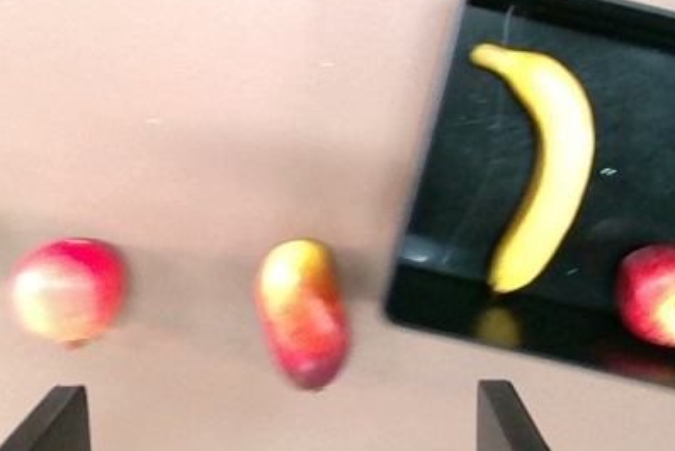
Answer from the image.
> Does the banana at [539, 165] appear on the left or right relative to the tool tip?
Right
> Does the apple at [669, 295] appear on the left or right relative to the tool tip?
Right
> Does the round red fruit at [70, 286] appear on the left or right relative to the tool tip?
Left
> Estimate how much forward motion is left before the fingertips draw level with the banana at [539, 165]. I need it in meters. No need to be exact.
0.35 meters
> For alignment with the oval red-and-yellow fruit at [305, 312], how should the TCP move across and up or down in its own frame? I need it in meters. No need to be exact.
Left 0.01 meters, then down 0.09 meters
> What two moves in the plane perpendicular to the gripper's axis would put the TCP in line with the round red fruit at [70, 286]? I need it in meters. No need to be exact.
Left 0.19 meters, then down 0.07 meters
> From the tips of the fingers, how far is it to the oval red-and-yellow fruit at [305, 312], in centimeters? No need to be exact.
34 centimeters
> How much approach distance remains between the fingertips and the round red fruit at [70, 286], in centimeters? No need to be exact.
33 centimeters
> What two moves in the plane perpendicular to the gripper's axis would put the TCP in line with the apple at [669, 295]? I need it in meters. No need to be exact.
Right 0.26 meters, then down 0.07 meters
